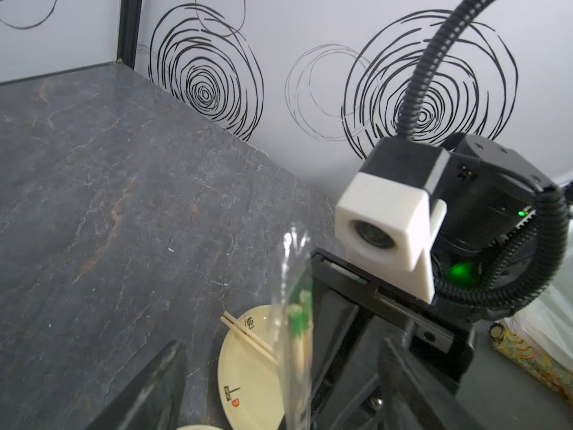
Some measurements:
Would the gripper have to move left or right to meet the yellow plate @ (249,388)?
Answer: Left.
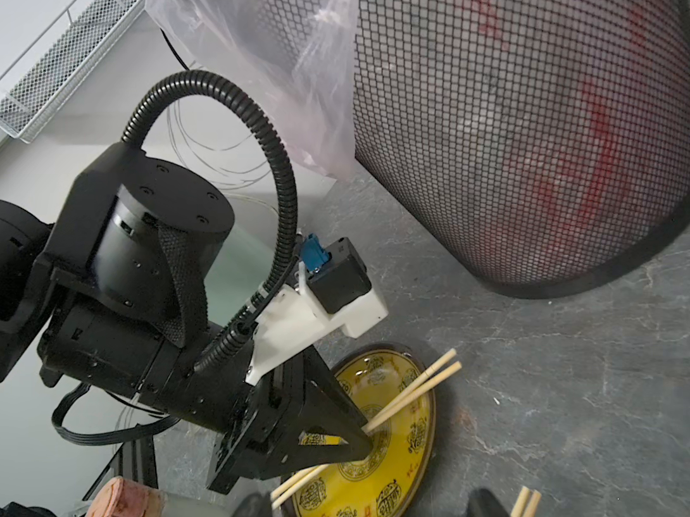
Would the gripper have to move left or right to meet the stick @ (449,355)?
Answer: Right.
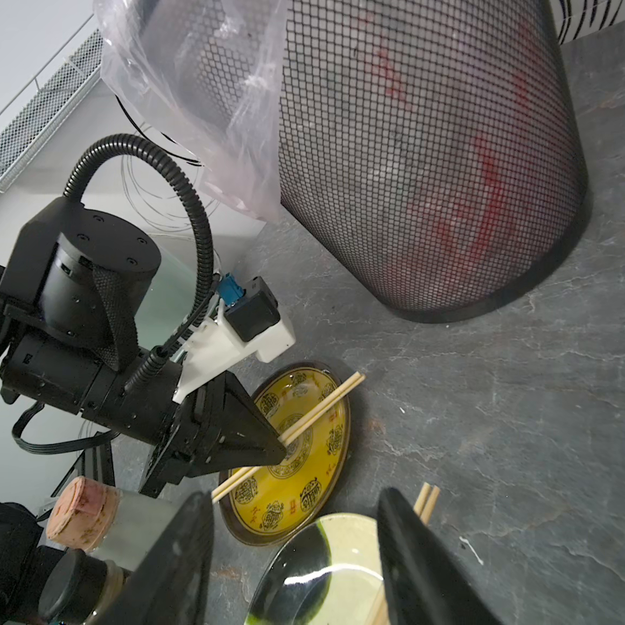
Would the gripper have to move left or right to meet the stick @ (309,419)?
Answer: Right.
